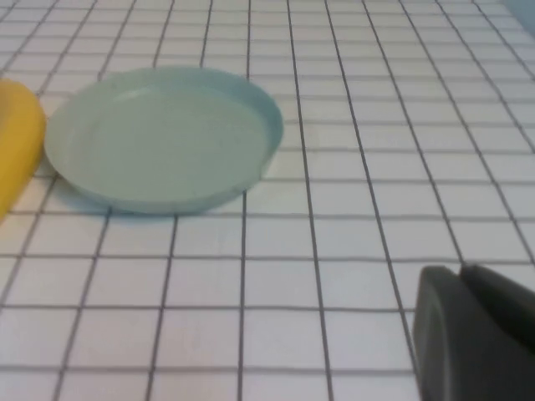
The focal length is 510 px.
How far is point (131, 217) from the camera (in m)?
0.379
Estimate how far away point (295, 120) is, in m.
0.477
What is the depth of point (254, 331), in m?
0.310
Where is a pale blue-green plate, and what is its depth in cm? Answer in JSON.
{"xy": [170, 139], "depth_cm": 44.6}
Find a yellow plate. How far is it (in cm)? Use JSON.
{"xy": [22, 121], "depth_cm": 40.4}
